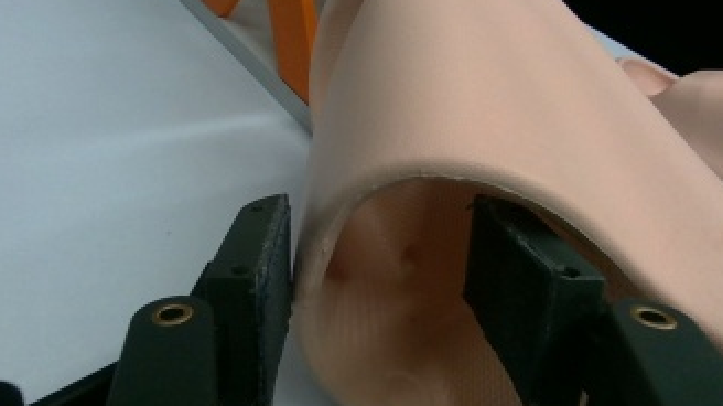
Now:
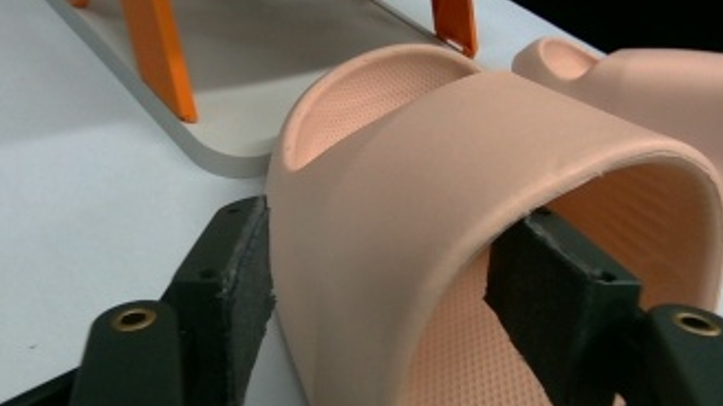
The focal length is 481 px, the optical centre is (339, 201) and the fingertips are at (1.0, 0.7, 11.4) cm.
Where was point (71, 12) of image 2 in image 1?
[215, 21]
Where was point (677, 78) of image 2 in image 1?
out of view
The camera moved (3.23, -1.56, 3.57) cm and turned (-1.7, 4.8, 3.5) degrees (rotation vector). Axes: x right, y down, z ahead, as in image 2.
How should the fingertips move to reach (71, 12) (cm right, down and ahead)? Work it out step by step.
Match in image 1: (215, 21)
Lens distortion: small
Without the rotation = (215, 21) rotated by (1.7, -4.8, -3.5) degrees = (157, 9)
Parallax in x = 157 - 71 = 86 px
Pixels from centre = 157 - 339 = -182 px
Depth = (focal length · move right - pixels from centre · move ahead) / parallax = (481 · 3.23 - (-182) · 3.57) / 86 = (1553.63 - (-649.74)) / 86 = 2203.37 / 86 = 25.6 cm
Right of the camera ≈ -14.4 cm
Down from the camera ≈ -10.2 cm
Offset = (right, down, depth) - fingertips = (-14.4, -10.2, 25.6) - (1.0, 0.7, 11.4) = (-15.4, -10.9, 14.2) cm
Would closing now pinch that exact spot? no
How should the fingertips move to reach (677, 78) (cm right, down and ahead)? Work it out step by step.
Match in image 1: out of view, so can't triangulate
Estimated depth ≈ 27.9 cm
Right of the camera ≈ 19.9 cm
Down from the camera ≈ -7.2 cm
Offset = (right, down, depth) - fingertips = (19.9, -7.2, 27.9) - (1.0, 0.7, 11.4) = (18.9, -7.9, 16.5) cm
Would closing now pinch that exact spot? no
